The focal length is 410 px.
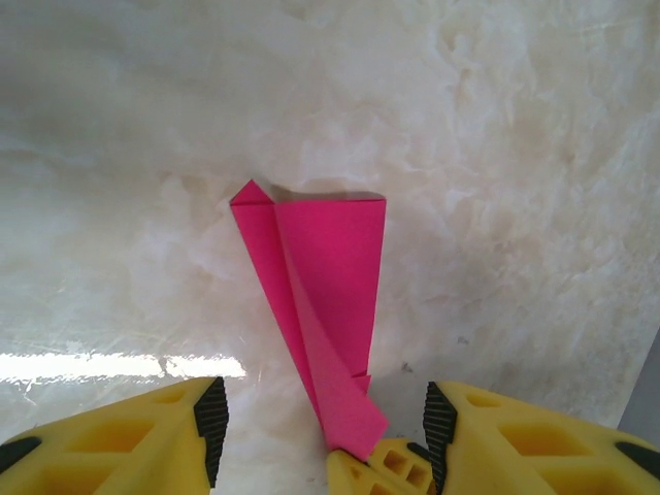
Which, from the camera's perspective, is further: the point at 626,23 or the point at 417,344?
the point at 626,23

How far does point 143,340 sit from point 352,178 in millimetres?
112

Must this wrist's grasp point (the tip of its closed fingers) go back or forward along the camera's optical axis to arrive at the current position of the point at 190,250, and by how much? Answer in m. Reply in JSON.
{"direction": "forward", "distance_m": 0.063}

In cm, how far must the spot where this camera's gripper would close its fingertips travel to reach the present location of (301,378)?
11.7

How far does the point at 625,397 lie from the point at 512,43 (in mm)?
534

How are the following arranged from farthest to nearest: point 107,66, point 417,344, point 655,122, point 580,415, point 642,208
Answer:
1. point 580,415
2. point 642,208
3. point 655,122
4. point 417,344
5. point 107,66

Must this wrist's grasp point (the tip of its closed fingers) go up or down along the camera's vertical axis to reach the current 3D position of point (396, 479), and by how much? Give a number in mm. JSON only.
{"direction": "down", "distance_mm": 77}

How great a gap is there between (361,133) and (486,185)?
10.3cm

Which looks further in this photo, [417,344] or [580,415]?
[580,415]

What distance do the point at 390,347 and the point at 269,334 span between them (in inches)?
3.28

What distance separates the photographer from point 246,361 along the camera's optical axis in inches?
7.29

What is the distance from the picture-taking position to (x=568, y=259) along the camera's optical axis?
0.335 meters

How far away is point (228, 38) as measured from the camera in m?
0.143

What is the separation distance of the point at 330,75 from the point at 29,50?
104 mm

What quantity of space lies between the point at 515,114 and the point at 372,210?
0.120 metres

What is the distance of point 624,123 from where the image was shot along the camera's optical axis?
1.065ft

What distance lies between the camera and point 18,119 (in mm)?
117

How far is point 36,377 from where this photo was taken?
0.454ft

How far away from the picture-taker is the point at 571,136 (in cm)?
28.6

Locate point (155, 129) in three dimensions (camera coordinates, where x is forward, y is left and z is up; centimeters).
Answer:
(13.8, 5.7, 4.2)

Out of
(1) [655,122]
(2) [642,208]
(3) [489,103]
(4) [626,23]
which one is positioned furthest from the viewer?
(2) [642,208]

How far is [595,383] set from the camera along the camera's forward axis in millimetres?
456

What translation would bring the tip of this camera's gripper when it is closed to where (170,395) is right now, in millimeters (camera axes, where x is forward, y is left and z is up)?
(-13, 31, 5)

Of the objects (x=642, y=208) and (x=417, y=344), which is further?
(x=642, y=208)

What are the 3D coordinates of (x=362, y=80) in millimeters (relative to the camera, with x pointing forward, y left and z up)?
(178, -17, 75)

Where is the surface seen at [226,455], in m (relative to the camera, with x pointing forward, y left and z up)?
(0.193, 0.046, -0.098)

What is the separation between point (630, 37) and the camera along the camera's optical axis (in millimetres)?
293
